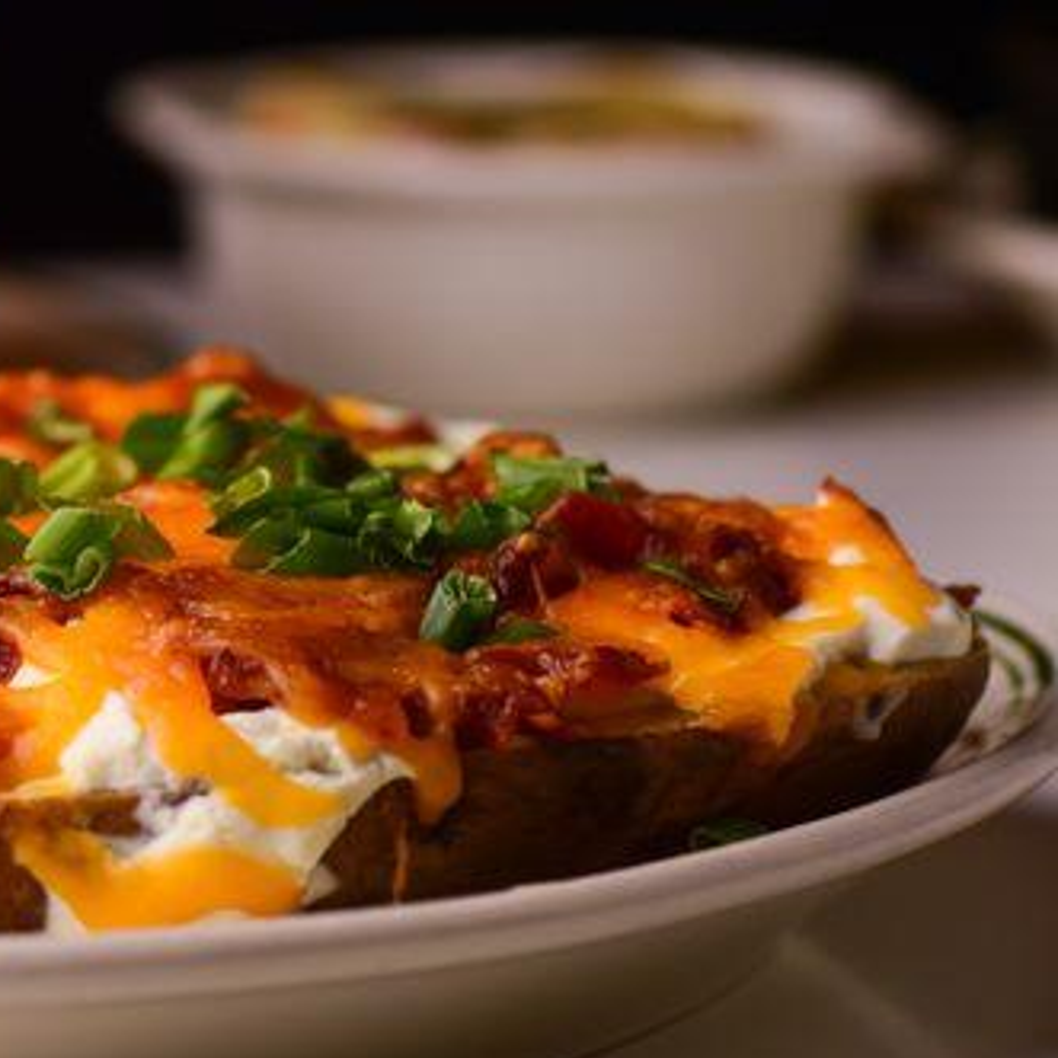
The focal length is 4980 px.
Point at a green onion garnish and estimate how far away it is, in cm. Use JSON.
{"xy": [91, 544], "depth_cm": 43.5}
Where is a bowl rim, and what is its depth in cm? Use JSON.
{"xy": [535, 174], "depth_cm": 79.2}
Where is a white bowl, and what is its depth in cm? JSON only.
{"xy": [532, 238], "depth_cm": 80.6}
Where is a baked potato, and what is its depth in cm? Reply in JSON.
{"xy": [145, 672], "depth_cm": 41.5}
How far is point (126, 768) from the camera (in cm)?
40.9
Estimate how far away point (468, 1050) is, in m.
0.432
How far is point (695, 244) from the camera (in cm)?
80.8
